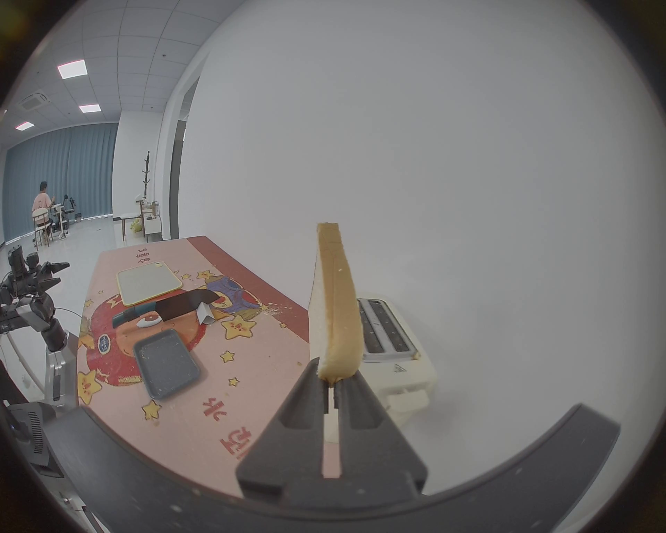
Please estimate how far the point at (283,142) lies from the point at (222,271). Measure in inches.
19.5 inches.

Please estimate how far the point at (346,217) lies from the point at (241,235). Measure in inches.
18.4 inches.

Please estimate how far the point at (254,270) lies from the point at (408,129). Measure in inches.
25.0 inches.

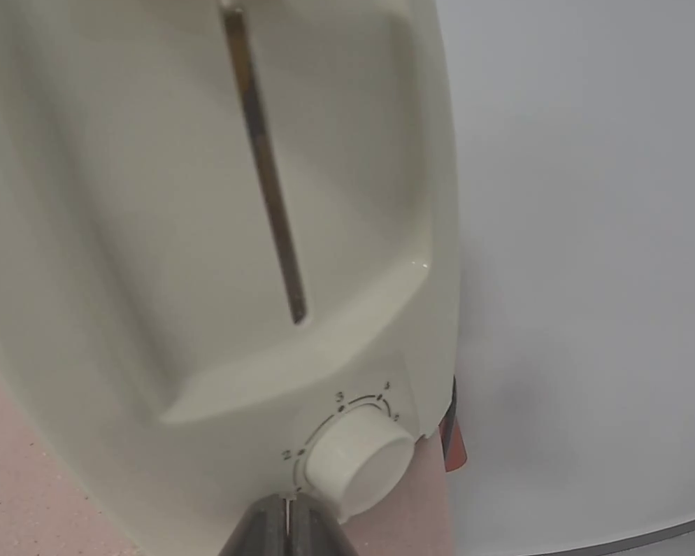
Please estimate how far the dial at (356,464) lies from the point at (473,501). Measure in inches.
19.3 inches.

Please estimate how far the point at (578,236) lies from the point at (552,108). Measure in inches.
3.9 inches.

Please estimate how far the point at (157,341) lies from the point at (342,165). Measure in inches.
2.0 inches.

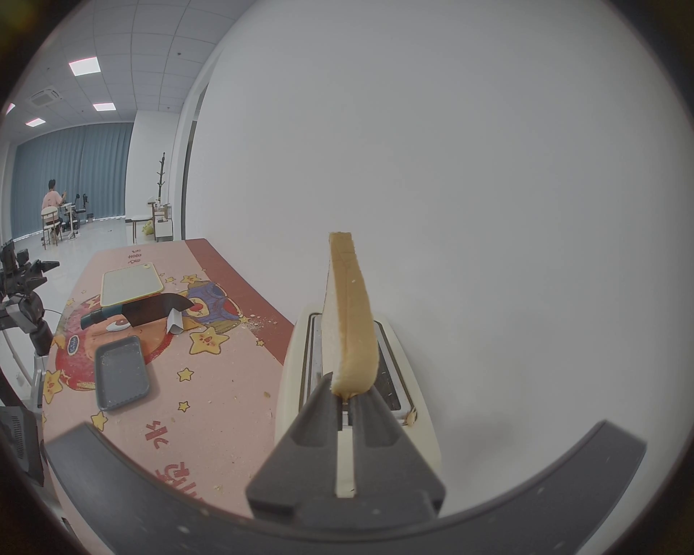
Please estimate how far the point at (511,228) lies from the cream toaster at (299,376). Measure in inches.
10.5 inches.

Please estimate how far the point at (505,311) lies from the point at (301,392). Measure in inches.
9.2 inches.

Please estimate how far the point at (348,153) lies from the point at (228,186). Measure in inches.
21.7 inches.

